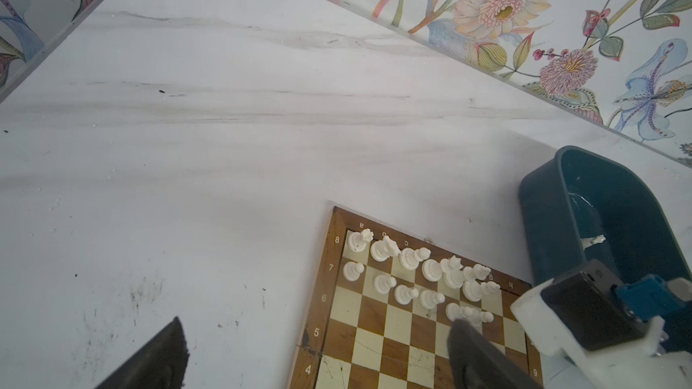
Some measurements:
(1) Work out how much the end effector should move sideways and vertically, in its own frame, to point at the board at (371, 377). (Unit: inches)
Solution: In gripper coordinates, pointing the fingers straight at the board at (371, 377) calls for a shift of 1.8 in right and 5.6 in down.
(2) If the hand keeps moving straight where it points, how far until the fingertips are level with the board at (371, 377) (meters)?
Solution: Moving straight along its axis, the tool tip reaches the level of the board at (371, 377) after 0.068 m.
